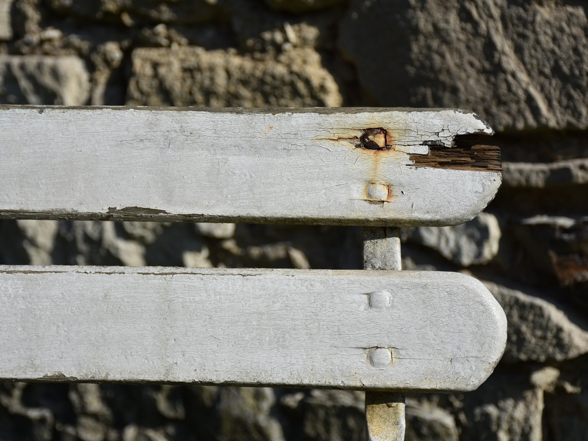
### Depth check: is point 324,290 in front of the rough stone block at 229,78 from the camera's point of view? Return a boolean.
true

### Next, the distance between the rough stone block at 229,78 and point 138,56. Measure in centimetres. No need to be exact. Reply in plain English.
The Euclidean distance from the rough stone block at 229,78 to point 138,56 measures 9 centimetres.

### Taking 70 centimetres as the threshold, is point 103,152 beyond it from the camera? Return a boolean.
false

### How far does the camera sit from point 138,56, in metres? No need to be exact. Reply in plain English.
Relative to the camera, point 138,56 sits at a depth of 0.65 metres.

